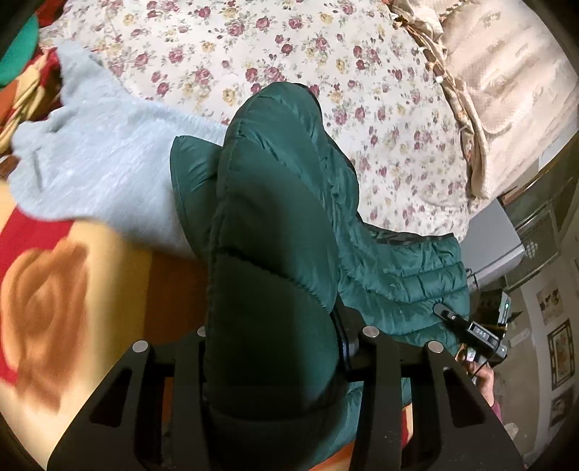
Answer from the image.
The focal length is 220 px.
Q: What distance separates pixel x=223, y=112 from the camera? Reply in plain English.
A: From the viewpoint of this photo, pixel x=223, y=112 is 0.295 metres away.
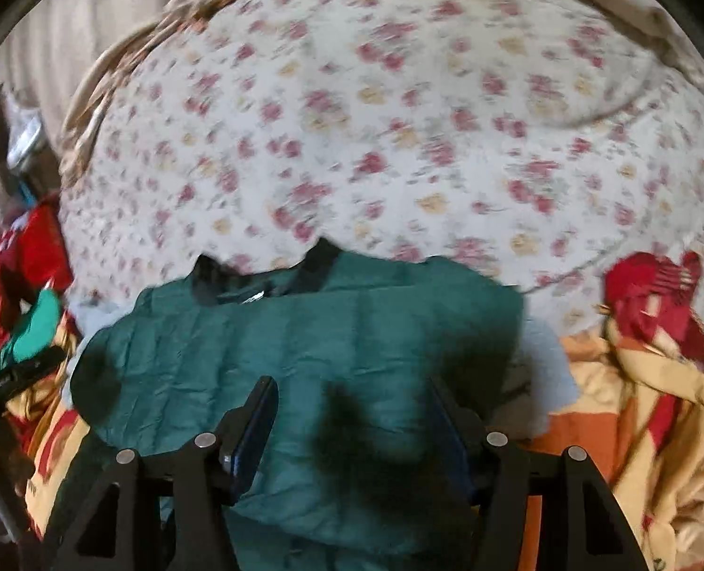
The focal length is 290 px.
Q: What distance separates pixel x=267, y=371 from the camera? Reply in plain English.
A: From the viewpoint of this photo, pixel x=267, y=371 is 0.176 metres away.
